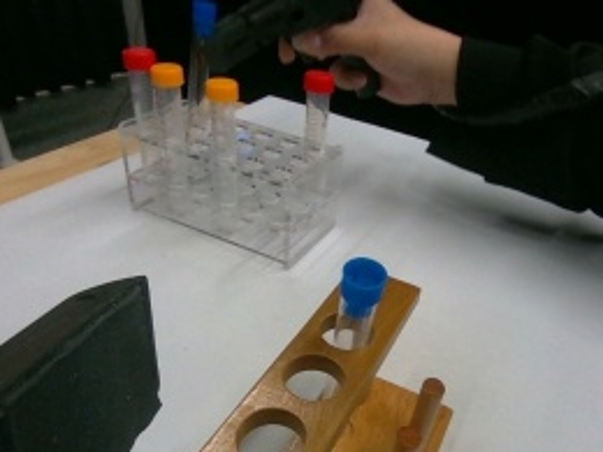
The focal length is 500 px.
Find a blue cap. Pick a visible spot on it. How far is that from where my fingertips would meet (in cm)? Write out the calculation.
Where the fingertips would meet: at (398, 307), depth ≈ 11.2 cm
Blue cap: at (365, 272), depth ≈ 18.3 cm
Ahead = object depth - fingertip depth = 18.3 - 11.2 = 7.1 cm
Right of the fingertips ≈ -0.5 cm
Down from the fingertips ≈ -0.9 cm
Distance = √(ahead² + right² + down²) = √(7.1² + (-0.5)² + (-0.9)²) = 7.2 cm
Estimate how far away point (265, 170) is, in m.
0.354
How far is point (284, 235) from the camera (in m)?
0.368
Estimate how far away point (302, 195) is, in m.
0.382
